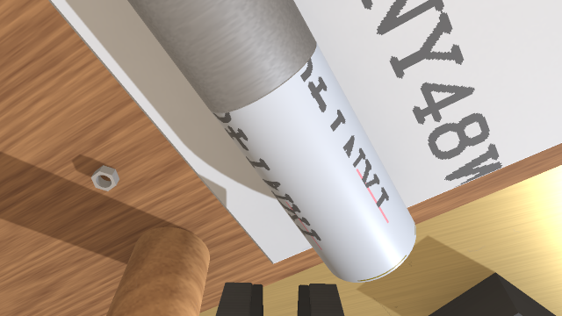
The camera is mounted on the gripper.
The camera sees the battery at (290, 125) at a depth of 6 centimetres.
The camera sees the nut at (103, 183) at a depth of 19 centimetres.
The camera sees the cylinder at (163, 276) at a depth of 18 centimetres.
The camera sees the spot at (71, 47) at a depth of 16 centimetres.
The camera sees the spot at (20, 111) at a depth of 17 centimetres.
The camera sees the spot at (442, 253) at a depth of 22 centimetres.
